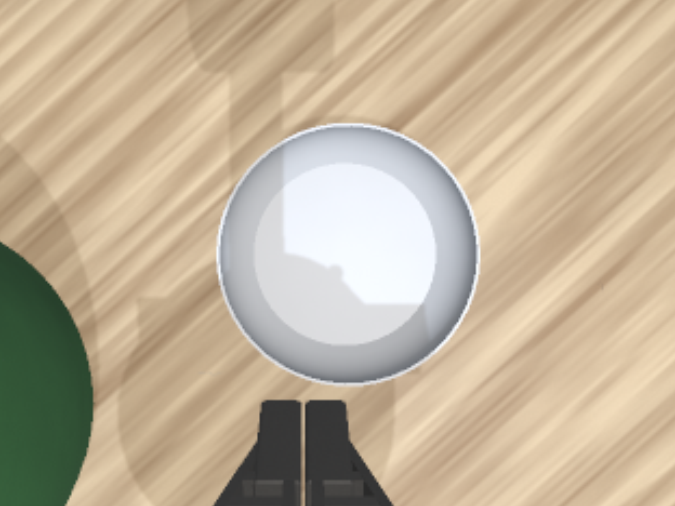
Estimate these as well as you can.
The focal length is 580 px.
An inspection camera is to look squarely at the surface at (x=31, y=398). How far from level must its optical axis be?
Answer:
8 degrees.
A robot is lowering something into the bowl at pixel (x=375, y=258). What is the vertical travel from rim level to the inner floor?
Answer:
1.8 centimeters.
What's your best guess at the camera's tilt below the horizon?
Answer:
87 degrees.
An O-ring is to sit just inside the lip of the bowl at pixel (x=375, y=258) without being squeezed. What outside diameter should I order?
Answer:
8.9 centimeters.
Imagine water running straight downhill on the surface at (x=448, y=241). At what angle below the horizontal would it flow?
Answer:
49 degrees.
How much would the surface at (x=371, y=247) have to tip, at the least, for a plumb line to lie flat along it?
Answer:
90 degrees.
